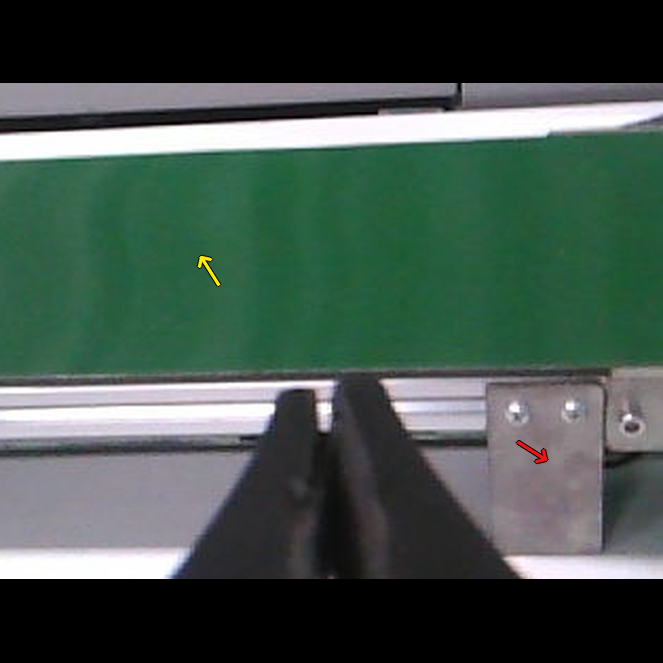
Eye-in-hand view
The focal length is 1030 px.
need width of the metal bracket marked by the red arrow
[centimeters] 3.1
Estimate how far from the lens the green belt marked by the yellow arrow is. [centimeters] 35.8
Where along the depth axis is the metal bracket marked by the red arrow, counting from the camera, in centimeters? 29.4
